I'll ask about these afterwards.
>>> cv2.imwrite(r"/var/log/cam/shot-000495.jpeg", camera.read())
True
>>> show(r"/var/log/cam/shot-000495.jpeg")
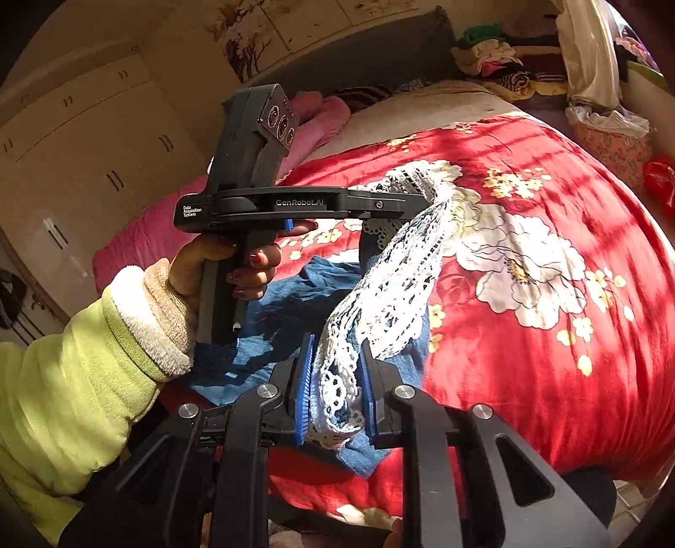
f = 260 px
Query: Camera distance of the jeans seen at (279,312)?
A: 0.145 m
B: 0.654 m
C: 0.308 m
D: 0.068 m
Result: C
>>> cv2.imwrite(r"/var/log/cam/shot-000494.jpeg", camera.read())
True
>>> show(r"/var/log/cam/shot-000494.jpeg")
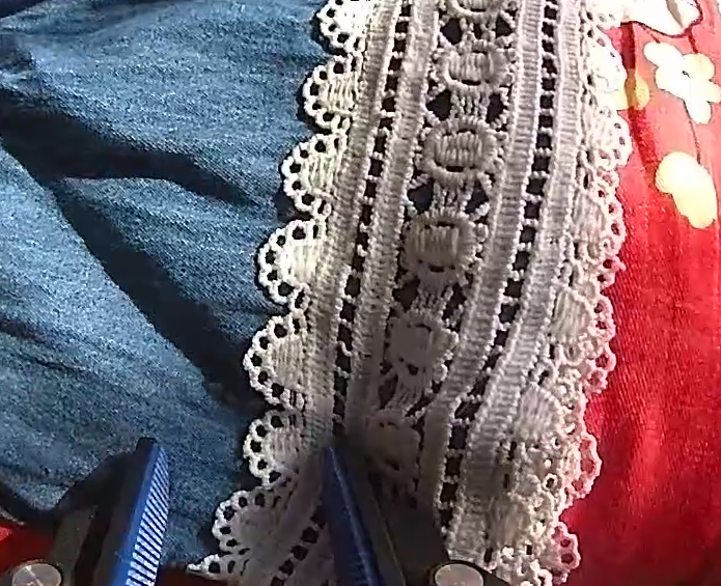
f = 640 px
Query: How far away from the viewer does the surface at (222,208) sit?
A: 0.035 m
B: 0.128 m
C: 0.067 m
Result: B
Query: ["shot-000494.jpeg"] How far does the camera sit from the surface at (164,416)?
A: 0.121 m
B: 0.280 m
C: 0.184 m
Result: A
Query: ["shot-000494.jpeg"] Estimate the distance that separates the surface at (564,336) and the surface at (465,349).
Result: 0.019 m
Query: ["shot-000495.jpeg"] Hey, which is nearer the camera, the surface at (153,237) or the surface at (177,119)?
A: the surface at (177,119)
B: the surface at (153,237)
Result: B
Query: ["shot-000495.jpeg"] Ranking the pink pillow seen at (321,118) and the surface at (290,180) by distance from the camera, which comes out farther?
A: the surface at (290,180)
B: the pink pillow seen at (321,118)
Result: B
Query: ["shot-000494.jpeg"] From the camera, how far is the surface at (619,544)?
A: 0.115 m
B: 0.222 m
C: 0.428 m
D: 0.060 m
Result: A
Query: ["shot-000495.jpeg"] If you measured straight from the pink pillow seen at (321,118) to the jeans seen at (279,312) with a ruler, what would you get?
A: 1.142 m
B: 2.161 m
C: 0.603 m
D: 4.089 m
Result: A
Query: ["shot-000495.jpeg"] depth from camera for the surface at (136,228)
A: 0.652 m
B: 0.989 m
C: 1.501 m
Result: A
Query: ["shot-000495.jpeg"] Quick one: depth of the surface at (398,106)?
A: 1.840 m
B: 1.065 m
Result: B
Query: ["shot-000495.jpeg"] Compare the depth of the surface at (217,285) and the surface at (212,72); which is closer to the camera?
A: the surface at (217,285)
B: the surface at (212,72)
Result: A
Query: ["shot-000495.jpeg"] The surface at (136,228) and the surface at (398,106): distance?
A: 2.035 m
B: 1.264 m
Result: B
